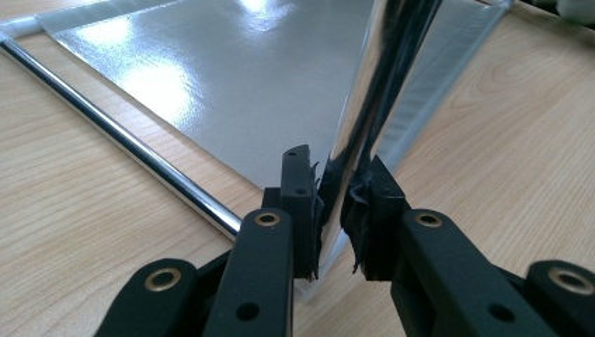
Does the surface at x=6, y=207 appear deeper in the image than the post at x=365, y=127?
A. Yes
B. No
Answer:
A
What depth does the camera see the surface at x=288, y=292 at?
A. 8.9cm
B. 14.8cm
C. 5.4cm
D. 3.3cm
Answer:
C
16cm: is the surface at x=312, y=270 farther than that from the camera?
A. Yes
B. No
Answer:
B
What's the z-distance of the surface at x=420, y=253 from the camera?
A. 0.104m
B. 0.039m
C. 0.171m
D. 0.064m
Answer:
D
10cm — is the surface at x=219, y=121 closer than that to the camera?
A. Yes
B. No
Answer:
B
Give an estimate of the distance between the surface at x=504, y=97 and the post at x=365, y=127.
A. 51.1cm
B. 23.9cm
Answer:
B
